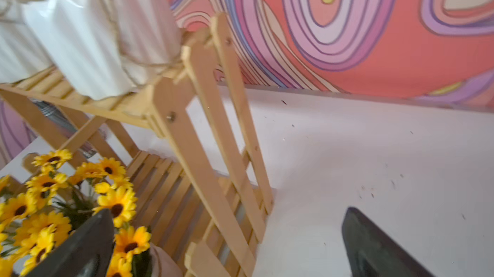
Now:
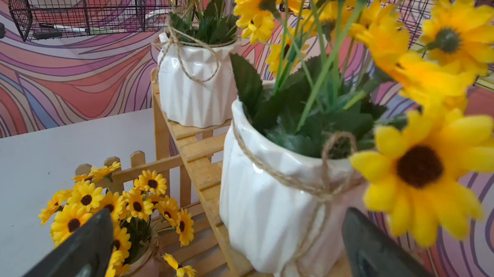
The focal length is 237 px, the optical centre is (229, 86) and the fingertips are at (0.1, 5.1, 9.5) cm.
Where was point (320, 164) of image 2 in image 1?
out of view
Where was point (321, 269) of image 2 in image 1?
[155, 52]
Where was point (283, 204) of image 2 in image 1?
[74, 11]
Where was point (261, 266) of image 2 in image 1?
[117, 88]
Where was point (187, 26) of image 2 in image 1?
out of view
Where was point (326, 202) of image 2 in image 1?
out of view
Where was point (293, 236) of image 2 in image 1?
[104, 34]
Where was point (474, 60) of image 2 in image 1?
out of view
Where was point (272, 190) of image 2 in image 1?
[60, 7]
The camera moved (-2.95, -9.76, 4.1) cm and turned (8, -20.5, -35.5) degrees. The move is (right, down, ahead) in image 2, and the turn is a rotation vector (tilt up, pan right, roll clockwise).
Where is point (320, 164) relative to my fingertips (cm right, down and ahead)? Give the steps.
Match in image 1: out of view, so can't triangulate
Depth by eye ≈ 10.1 cm
Right of the camera ≈ 3.9 cm
Down from the camera ≈ 3.1 cm
From the fingertips = (right, down, depth) − fingertips = (3.9, 3.1, 10.1) − (0.1, 5.1, 9.5) = (3.8, -2.0, 0.6) cm
Between the fingers? maybe
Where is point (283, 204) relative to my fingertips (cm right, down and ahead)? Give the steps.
Match in image 1: (74, 11)
Lens distortion: small
Corrected for the turn = (74, 11) rotated by (-8, 20.5, 35.5) degrees = (225, 10)
Disparity in y = 10 − 204 = -194 px
Pixels from centre = 10 − 86 = -76 px
Depth = (focal length × move down − pixels from centre × move ahead) / disparity = (237 × (-9.76) − (-76) × 4.1) / (-194) = (-2313.12 − (-311.6)) / (-194) = -2001.52 / (-194) = 10.3 cm
Right of the camera ≈ 2.3 cm
Down from the camera ≈ 4.8 cm
From the fingertips = (right, down, depth) − fingertips = (2.3, 4.8, 10.3) − (0.1, 5.1, 9.5) = (2.2, -0.3, 0.8) cm
Between the fingers? maybe
